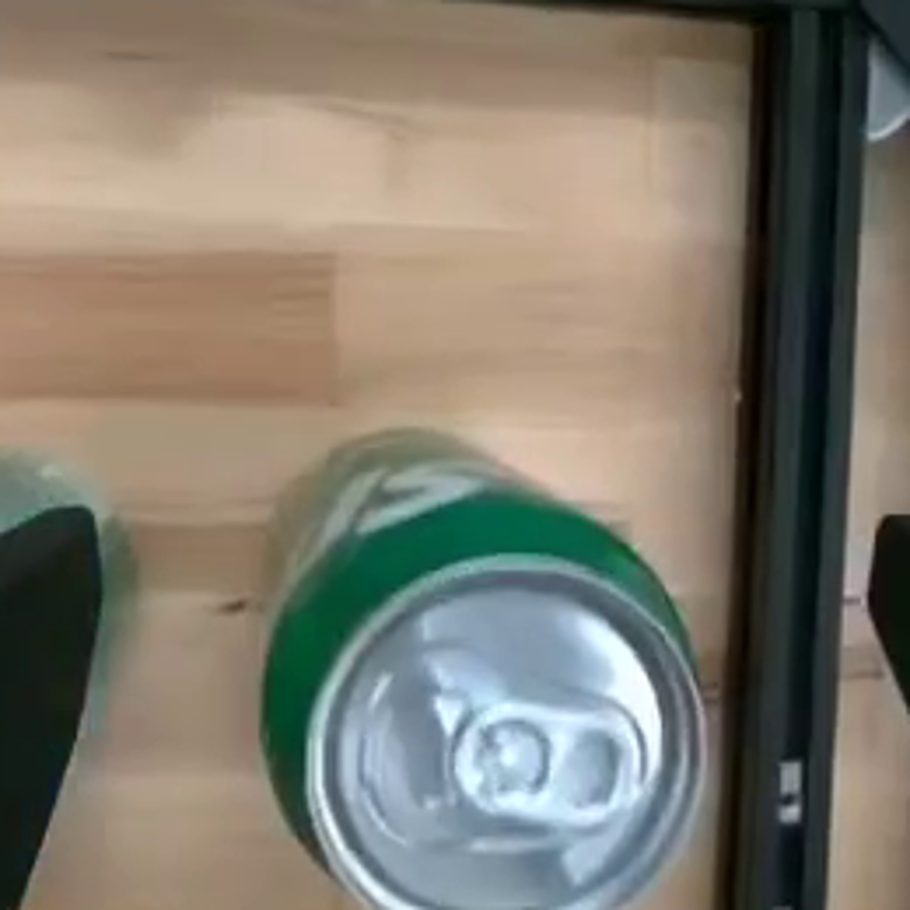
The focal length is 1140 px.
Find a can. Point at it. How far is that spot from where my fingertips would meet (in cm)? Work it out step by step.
Where the fingertips would meet: at (516, 552), depth: about 10.9 cm
Can: at (481, 698), depth: about 14.6 cm
Ahead = object depth - fingertip depth = 14.6 - 10.9 = 3.7 cm
Right of the fingertips: about -0.1 cm
Down from the fingertips: about 2.5 cm
Distance = sqrt(ahead^2 + right^2 + down^2) = sqrt(3.7^2 + (-0.1)^2 + 2.5^2) = 4.5 cm
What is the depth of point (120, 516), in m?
0.262
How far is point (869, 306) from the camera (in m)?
0.282
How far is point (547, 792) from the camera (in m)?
0.147
